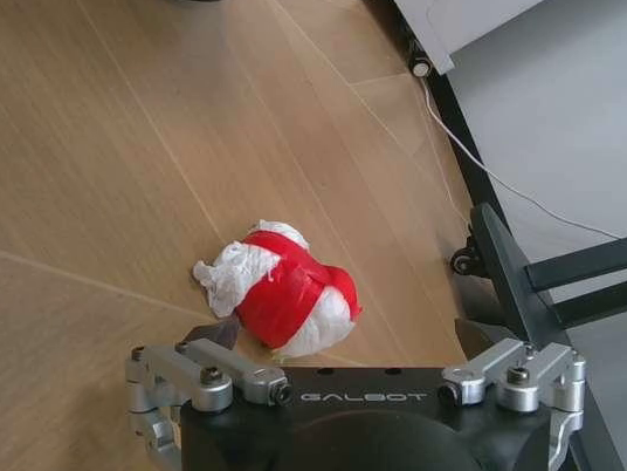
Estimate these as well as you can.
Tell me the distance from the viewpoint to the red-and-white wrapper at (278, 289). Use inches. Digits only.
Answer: 9.0
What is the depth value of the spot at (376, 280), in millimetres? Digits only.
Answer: 441
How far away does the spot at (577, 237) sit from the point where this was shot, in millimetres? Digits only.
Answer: 973
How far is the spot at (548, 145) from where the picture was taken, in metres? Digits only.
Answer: 1.087
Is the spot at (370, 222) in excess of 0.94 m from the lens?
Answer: No
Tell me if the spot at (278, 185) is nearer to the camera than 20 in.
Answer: Yes
